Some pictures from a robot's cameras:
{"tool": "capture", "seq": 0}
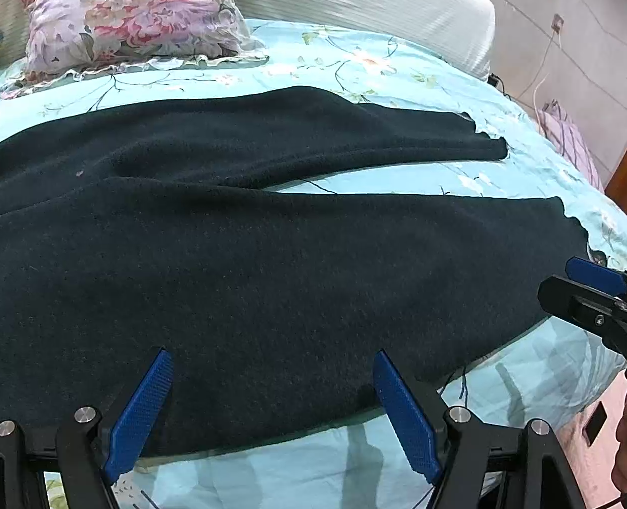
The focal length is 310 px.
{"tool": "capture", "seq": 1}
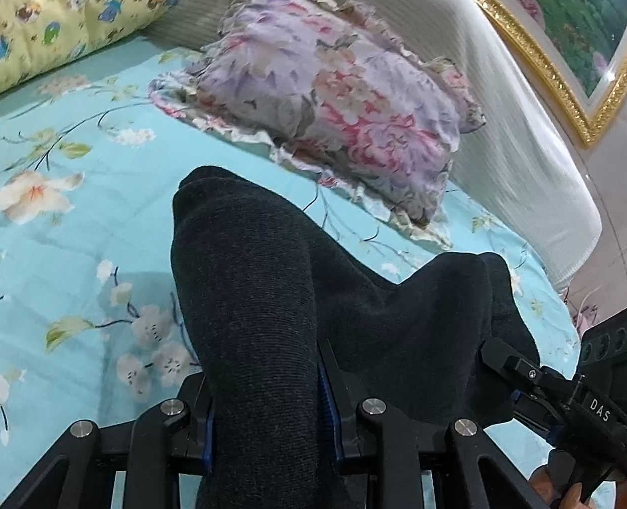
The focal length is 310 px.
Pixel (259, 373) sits 86 mm from the camera.
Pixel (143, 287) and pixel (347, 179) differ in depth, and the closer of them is pixel (143, 287).
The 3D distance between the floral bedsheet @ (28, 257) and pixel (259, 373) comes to 156 mm.
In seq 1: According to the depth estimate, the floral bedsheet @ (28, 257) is 124 mm from the camera.
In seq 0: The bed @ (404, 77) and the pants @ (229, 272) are 516 mm apart.
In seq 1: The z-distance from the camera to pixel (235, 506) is 65 mm.
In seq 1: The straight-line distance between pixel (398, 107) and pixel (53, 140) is 383 mm.
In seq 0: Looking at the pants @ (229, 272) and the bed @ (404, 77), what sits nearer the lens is the pants.
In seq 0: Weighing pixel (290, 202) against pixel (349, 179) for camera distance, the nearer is pixel (290, 202).
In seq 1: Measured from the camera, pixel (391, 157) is 378 mm away.
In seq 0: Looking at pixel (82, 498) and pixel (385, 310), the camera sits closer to pixel (82, 498).
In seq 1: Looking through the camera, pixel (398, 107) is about 361 mm away.
